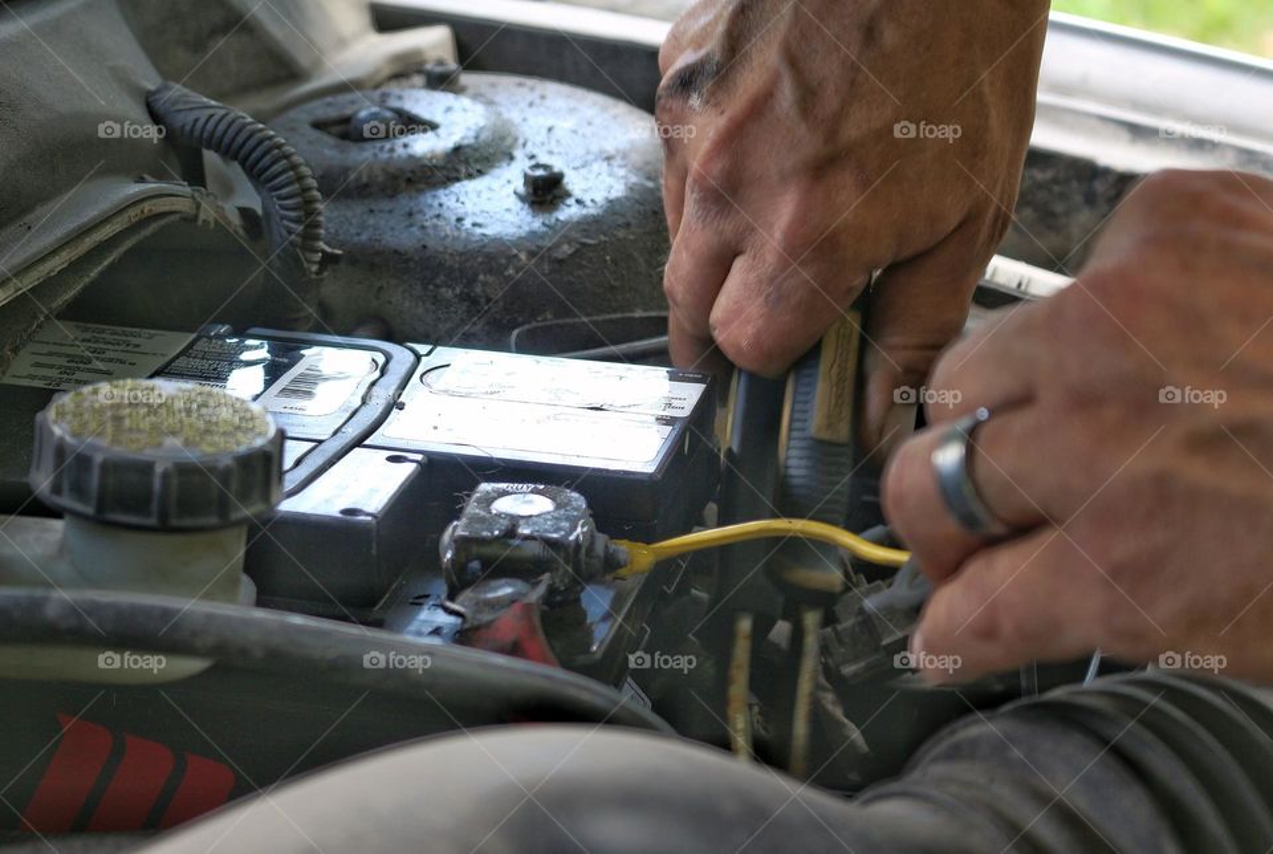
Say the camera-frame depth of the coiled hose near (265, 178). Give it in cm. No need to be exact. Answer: That's 58 cm.
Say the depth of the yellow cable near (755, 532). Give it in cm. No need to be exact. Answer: That's 48 cm.
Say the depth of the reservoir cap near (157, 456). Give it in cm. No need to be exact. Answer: That's 40 cm.
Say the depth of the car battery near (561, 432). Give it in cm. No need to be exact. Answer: That's 51 cm.
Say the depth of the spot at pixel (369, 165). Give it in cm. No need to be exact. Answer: That's 65 cm.
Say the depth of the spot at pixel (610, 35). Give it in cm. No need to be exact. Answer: That's 80 cm.
